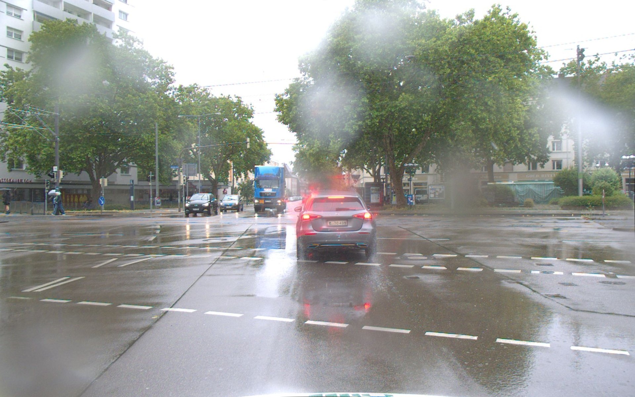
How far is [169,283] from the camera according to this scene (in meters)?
8.93

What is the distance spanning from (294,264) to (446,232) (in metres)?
8.17

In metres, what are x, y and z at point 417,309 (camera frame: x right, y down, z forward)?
(1.22, 1.40, 6.87)

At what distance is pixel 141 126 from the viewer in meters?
62.4

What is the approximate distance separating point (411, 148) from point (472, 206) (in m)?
11.7

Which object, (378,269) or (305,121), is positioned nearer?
(378,269)

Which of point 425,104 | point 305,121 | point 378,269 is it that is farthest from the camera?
point 305,121

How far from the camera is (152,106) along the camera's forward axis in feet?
196

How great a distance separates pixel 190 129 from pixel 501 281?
6322cm

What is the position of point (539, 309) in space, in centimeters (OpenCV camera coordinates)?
(277, 138, 680)

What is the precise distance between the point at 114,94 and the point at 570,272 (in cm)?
5987

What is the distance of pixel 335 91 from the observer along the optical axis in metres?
42.5

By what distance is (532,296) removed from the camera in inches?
297

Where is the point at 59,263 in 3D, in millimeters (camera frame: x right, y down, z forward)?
(-19563, 4844, 39647)

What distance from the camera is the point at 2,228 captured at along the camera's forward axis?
96.6ft

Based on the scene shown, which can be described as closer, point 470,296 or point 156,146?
point 470,296

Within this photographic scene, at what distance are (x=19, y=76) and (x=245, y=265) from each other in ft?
212

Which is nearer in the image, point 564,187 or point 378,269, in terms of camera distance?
point 378,269

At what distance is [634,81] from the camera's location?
62937 millimetres

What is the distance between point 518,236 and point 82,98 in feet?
169

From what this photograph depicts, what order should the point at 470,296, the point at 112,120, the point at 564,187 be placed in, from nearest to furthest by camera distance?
the point at 470,296 < the point at 564,187 < the point at 112,120

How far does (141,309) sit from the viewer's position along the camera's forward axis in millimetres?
7063

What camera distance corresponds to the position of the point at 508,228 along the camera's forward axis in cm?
1880
